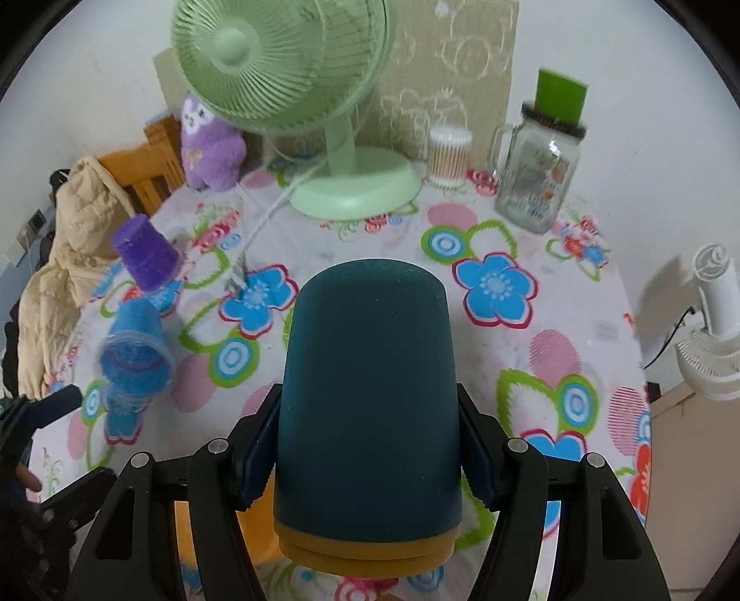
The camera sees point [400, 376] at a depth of 0.083 m.
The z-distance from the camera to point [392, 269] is 0.102 m.
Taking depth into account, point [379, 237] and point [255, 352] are 0.166 m apart.
